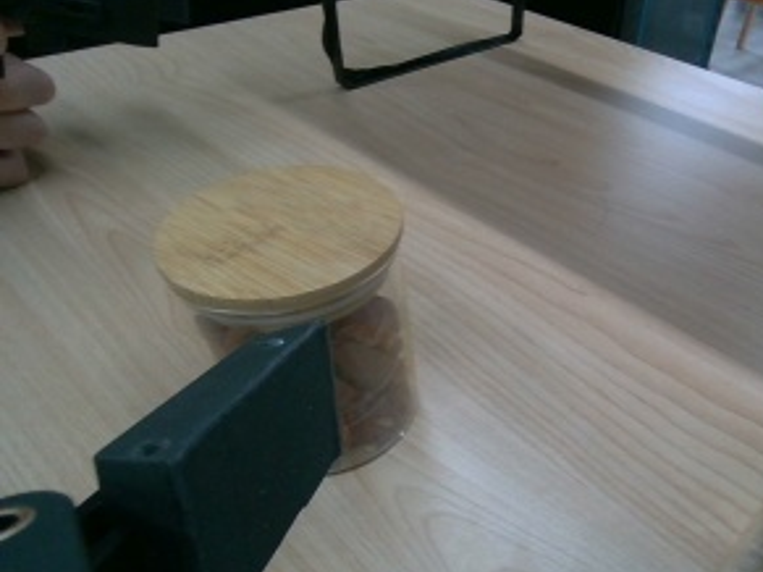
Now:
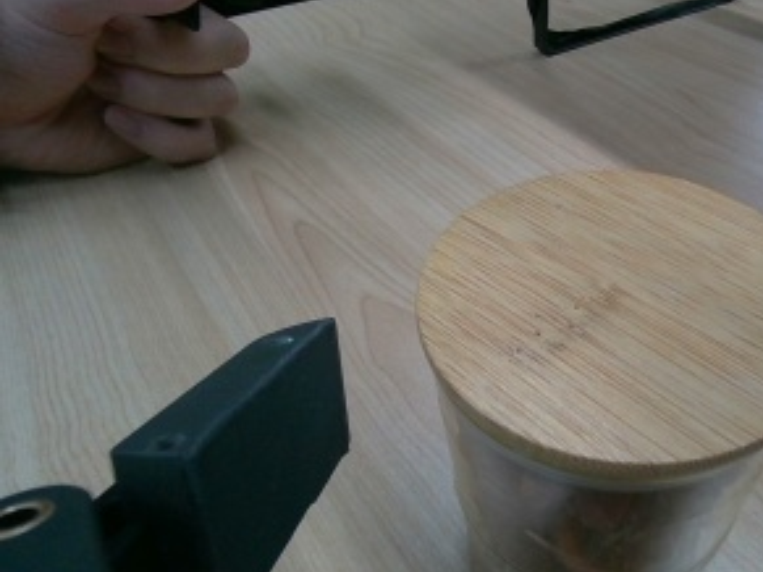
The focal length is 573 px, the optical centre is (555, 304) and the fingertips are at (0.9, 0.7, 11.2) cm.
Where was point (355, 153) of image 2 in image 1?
[165, 175]
